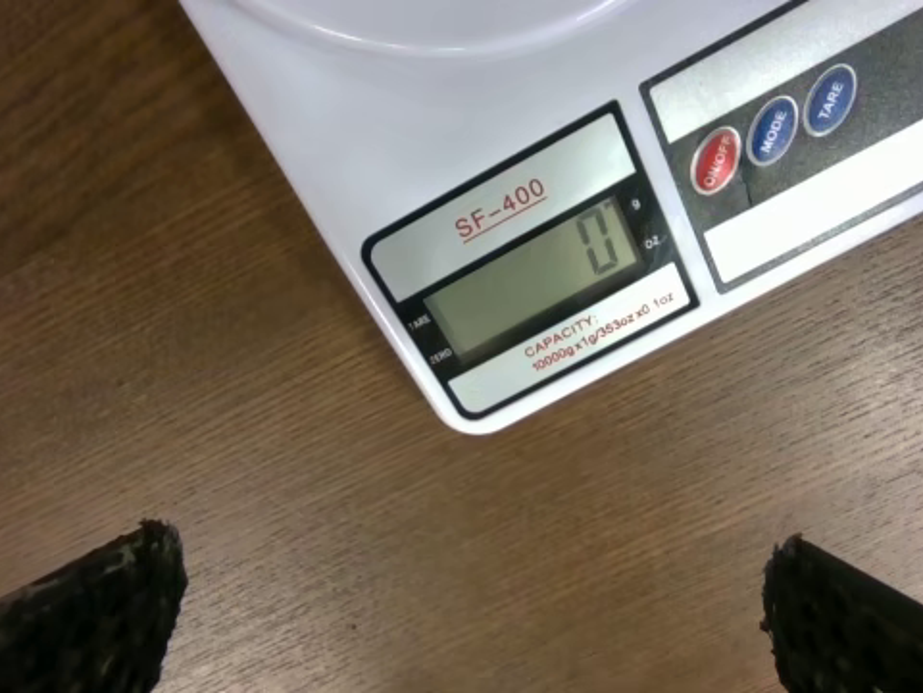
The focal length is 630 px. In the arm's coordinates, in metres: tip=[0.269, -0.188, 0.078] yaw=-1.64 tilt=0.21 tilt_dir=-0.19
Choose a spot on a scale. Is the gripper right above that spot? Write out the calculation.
Scale: at (575, 164)
Going straight down, the gripper lands at: (474, 408)
Error right in the picture ≈ 0.023 m
Error up in the picture ≈ 0.062 m
Picture right, in the arm's axes = (cos(yaw), sin(yaw)) = (cos(-1.64), sin(-1.64)) = (-0.069, -0.998)
Picture up, in the arm's axes = (-sin(yaw), cos(yaw)) = (0.998, -0.069)
Move = error right * picture right + error up * picture up = 0.023 * (-0.069, -0.998) + 0.062 * (0.998, -0.069) = (0.060, -0.027) m
Target = tip + move = (0.269, -0.188) + (0.060, -0.027) = (0.329, -0.215) m
Distance to move = sqrt(0.060^2 + (-0.027)^2) = 0.066 m
Lined up (within 0.02 m)? 0.066 >= 0.02, so no
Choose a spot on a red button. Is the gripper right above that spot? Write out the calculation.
Red button: at (718, 154)
Going straight down, the gripper lands at: (474, 408)
Error right in the picture ≈ 0.057 m
Error up in the picture ≈ 0.065 m
Picture right, in the arm's axes = (cos(yaw), sin(yaw)) = (cos(-1.64), sin(-1.64)) = (-0.069, -0.998)
Picture up, in the arm's axes = (-sin(yaw), cos(yaw)) = (0.998, -0.069)
Move = error right * picture right + error up * picture up = 0.057 * (-0.069, -0.998) + 0.065 * (0.998, -0.069) = (0.061, -0.061) m
Target = tip + move = (0.269, -0.188) + (0.061, -0.061) = (0.330, -0.249) m
Distance to move = sqrt(0.061^2 + (-0.061)^2) = 0.086 m
Lined up (within 0.02 m)? 0.086 >= 0.02, so no
